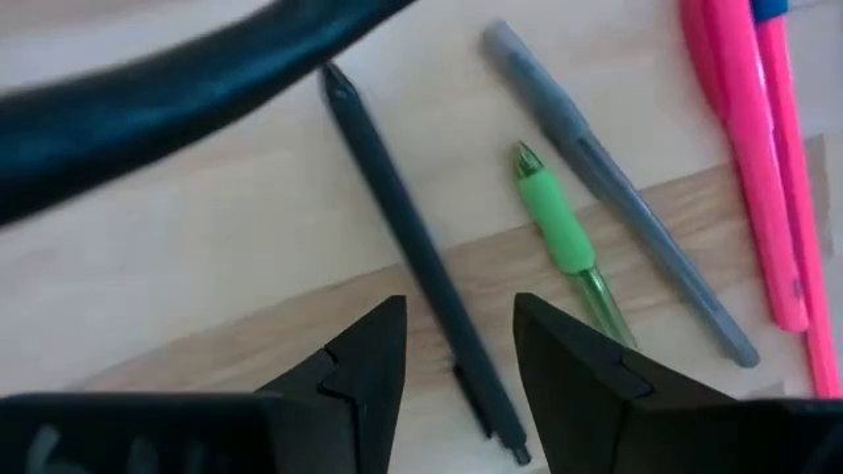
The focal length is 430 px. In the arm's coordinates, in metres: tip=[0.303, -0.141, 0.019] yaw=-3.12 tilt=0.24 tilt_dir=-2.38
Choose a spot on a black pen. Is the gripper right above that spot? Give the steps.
Black pen: pixel (415, 257)
Spot straight below the gripper: (440, 285)
Error right in the image ≈ -0.008 m
Error up in the image ≈ 0.009 m
Image right, in the arm's axes = (cos(yaw), sin(yaw)) = (cos(-3.12), sin(-3.12)) = (-1.000, -0.022)
Image up, in the arm's axes = (-sin(yaw), cos(yaw)) = (0.022, -1.000)
Move = error right · image right + error up · image up = -0.008 · (-1.000, -0.022) + 0.009 · (0.022, -1.000) = (0.008, -0.009) m
Goal = tip + move = (0.303, -0.141) + (0.008, -0.009) = (0.311, -0.150) m
Distance to move = √(0.008² + (-0.009)²) = 0.012 m
Lined up (within 0.02 m)? 0.012 < 0.02, so yes
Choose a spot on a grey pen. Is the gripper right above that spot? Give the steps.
Grey pen: pixel (613, 191)
Spot straight below the gripper: (440, 285)
Error right in the image ≈ 0.059 m
Error up in the image ≈ 0.029 m
Image right, in the arm's axes = (cos(yaw), sin(yaw)) = (cos(-3.12), sin(-3.12)) = (-1.000, -0.022)
Image up, in the arm's axes = (-sin(yaw), cos(yaw)) = (0.022, -1.000)
Move = error right · image right + error up · image up = 0.059 · (-1.000, -0.022) + 0.029 · (0.022, -1.000) = (-0.058, -0.030) m
Goal = tip + move = (0.303, -0.141) + (-0.058, -0.030) = (0.245, -0.171) m
Distance to move = √((-0.058)² + (-0.030)²) = 0.065 m
Lined up (within 0.02 m)? 0.065 ≥ 0.02, so no
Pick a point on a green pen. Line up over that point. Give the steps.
Green pen: pixel (561, 231)
Spot straight below the gripper: (440, 285)
Error right in the image ≈ 0.038 m
Error up in the image ≈ 0.017 m
Image right, in the arm's axes = (cos(yaw), sin(yaw)) = (cos(-3.12), sin(-3.12)) = (-1.000, -0.022)
Image up, in the arm's axes = (-sin(yaw), cos(yaw)) = (0.022, -1.000)
Move = error right · image right + error up · image up = 0.038 · (-1.000, -0.022) + 0.017 · (0.022, -1.000) = (-0.038, -0.018) m
Goal = tip + move = (0.303, -0.141) + (-0.038, -0.018) = (0.265, -0.159) m
Distance to move = √((-0.038)² + (-0.018)²) = 0.042 m
Lined up already (within 0.02 m)? 0.042 ≥ 0.02, so no
